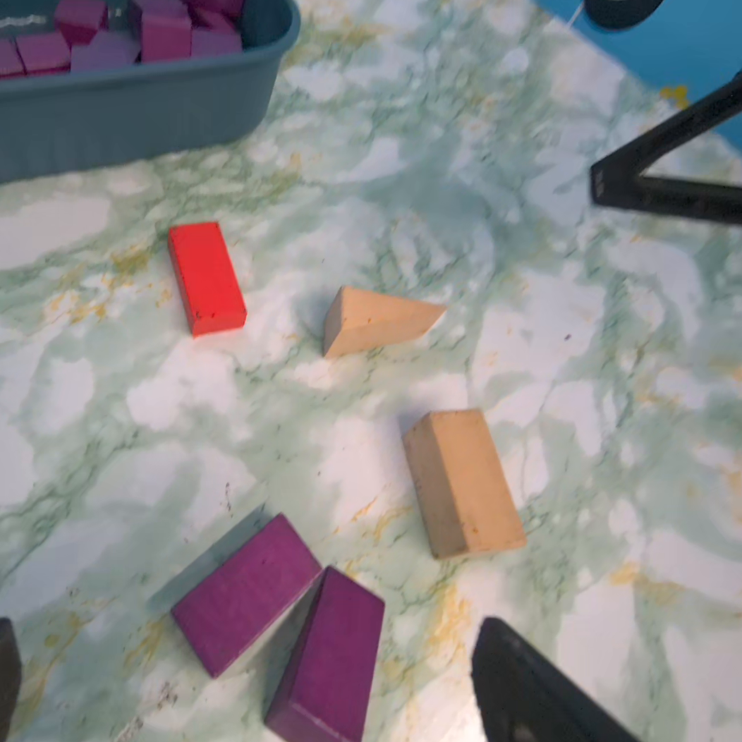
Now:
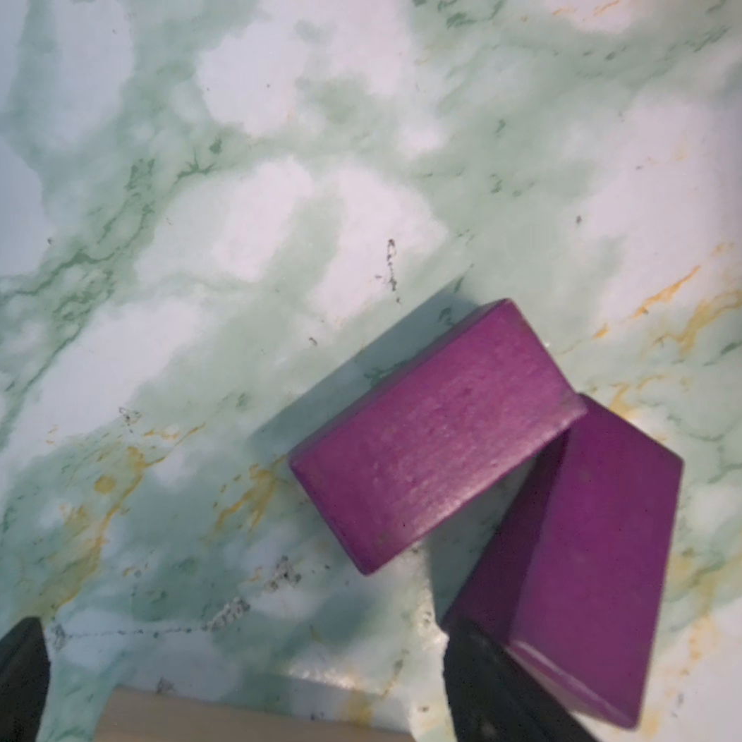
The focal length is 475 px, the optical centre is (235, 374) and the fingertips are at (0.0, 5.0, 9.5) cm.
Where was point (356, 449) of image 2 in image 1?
[207, 599]
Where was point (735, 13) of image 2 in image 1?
[374, 383]
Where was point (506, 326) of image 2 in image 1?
[281, 526]
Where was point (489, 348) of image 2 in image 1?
[273, 538]
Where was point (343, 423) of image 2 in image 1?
[200, 583]
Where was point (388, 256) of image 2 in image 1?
[226, 492]
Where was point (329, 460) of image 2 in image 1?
[192, 607]
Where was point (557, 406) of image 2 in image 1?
[311, 569]
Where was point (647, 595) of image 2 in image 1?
[364, 673]
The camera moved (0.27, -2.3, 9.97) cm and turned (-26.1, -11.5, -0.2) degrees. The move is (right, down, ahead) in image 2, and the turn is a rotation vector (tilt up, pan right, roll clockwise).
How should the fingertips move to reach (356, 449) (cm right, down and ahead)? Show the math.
In image 1: (207, 599)
Lens distortion: small, but non-square pixels can throw off triangulation
Estimated depth ≈ 10.4 cm
Right of the camera ≈ 2.6 cm
Down from the camera ≈ 1.5 cm
Offset = (right, down, depth) - fingertips = (2.6, 1.5, 10.4) - (0.0, 5.0, 9.5) = (2.6, -3.5, 0.9) cm
Between the fingers? no
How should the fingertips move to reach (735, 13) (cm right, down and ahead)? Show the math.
In image 1: (374, 383)
Lens distortion: small
Corrected for the turn = (374, 383) rotated by (26.1, 11.5, 0.2) degrees = (510, 142)
Disparity in x = 510 - 735 = -225 px
Pixels from centre = 510 - 235 = 275 px
Depth = (focal length * move right - pixels from centre * move ahead) / disparity = (475 * 0.27 - 275 * 9.97) / (-225) = (128.25 - 2741.75) / (-225) = -2613.5 / (-225) = 11.6 cm
Right of the camera ≈ 12.3 cm
Down from the camera ≈ -8.3 cm
Offset = (right, down, depth) - fingertips = (12.3, -8.3, 11.6) - (0.0, 5.0, 9.5) = (12.3, -13.3, 2.1) cm
Between the fingers? no
